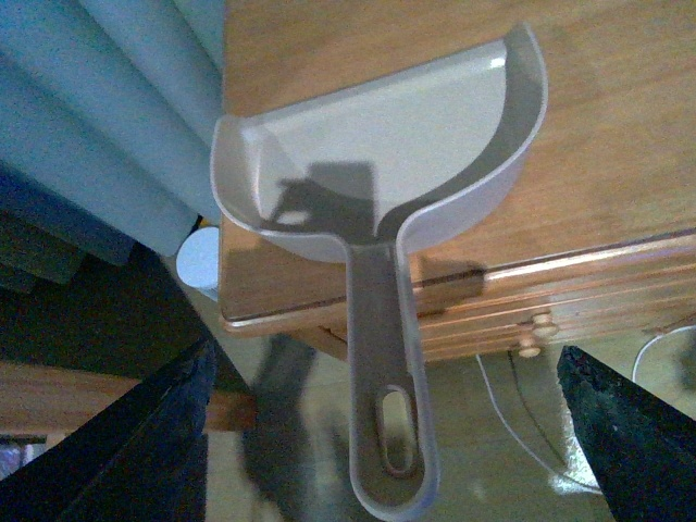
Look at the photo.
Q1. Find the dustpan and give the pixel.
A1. [380, 140]

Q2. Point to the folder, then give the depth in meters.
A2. I can't spot any folder.

